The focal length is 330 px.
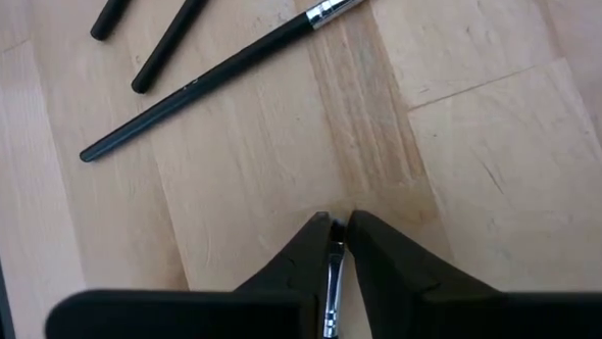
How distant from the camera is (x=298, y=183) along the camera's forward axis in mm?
112

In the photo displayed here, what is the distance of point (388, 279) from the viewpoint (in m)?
0.072

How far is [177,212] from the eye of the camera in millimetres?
125

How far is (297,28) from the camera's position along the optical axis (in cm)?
10.7

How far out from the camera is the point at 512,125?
0.097m

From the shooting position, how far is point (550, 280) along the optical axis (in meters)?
0.096

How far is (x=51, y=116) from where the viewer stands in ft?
0.448

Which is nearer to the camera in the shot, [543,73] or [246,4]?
[543,73]

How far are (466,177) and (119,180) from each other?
12.4 cm

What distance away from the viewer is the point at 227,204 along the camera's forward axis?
120mm

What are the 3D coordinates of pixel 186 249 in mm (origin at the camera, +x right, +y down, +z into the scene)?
(-43, 30, 125)

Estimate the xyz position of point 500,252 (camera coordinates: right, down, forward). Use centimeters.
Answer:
(6.0, 2.5, 9.8)

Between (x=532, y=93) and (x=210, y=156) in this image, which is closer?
(x=532, y=93)

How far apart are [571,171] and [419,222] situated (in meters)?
0.045

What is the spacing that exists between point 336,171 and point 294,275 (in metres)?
0.051

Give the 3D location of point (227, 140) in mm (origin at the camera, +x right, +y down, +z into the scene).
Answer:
(-26, -10, 118)

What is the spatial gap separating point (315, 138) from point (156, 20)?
0.074 metres

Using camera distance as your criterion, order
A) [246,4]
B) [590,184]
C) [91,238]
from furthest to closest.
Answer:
1. [91,238]
2. [246,4]
3. [590,184]

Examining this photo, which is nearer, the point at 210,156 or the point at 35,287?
the point at 210,156

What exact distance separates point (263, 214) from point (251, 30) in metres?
0.064

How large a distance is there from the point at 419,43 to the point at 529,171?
0.050m

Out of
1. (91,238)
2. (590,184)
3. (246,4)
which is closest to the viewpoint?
(590,184)

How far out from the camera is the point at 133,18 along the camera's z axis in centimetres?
12.5
